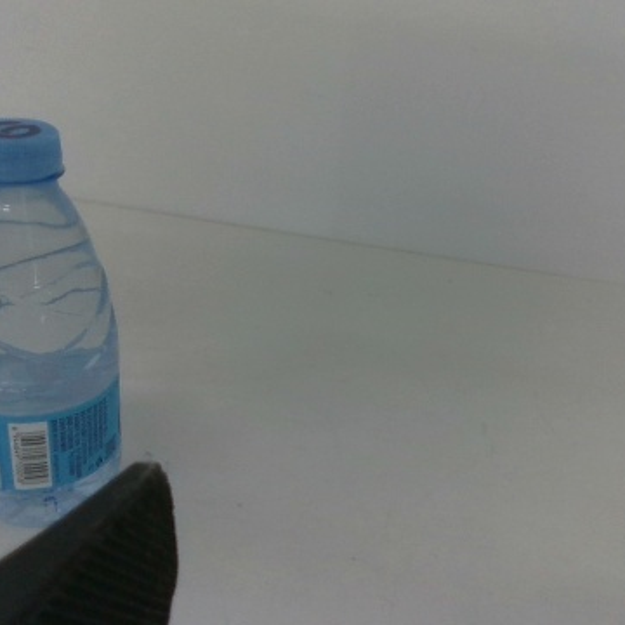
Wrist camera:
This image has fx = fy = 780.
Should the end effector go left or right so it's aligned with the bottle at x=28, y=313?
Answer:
left
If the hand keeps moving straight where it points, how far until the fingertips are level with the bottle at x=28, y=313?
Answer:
170 mm
